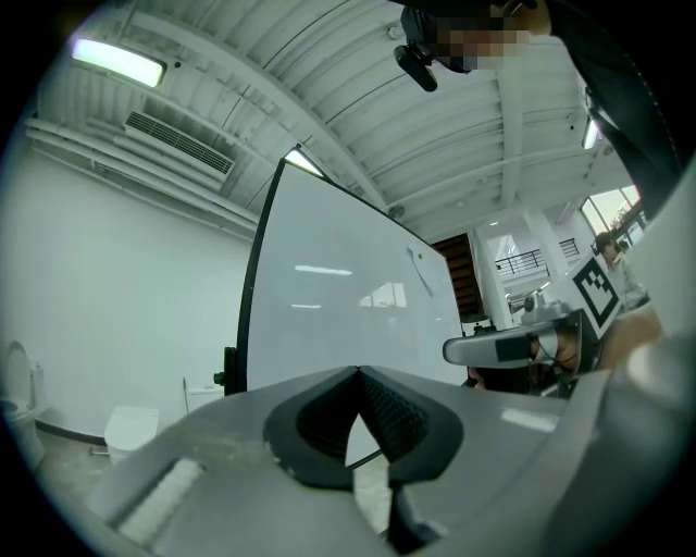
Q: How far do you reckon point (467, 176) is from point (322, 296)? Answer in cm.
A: 199 cm or so.
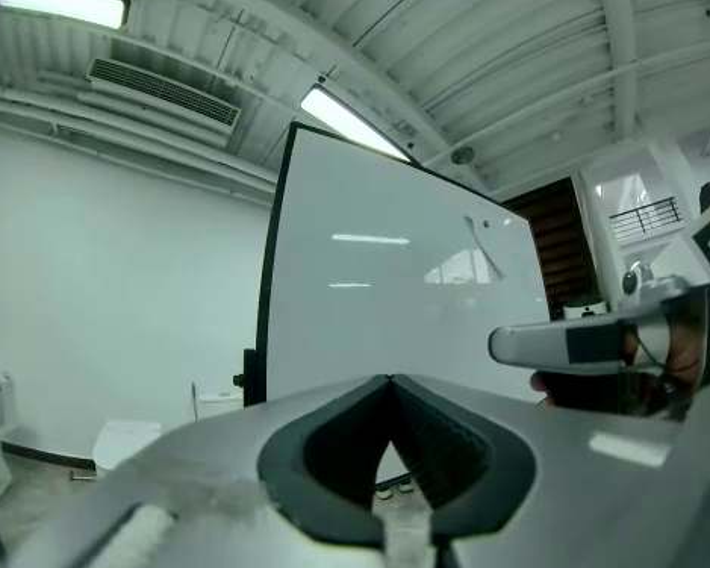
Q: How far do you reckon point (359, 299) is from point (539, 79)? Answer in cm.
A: 206 cm or so.
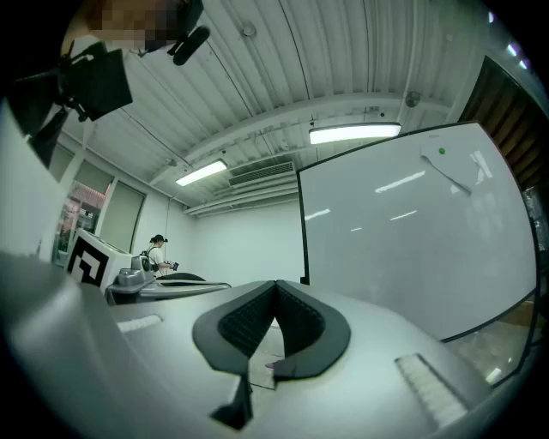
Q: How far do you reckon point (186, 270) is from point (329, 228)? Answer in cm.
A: 435 cm or so.
